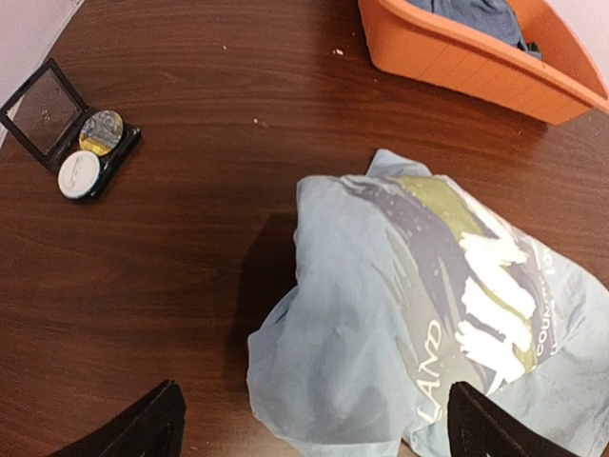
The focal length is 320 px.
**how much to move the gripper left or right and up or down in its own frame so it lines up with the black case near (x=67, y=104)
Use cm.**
left 22.6, up 10.9

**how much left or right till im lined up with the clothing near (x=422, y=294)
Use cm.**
right 5.6

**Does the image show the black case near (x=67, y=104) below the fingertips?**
nope

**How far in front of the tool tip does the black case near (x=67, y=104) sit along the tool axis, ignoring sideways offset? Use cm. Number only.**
18.0

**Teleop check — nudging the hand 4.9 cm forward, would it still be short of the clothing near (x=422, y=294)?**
yep

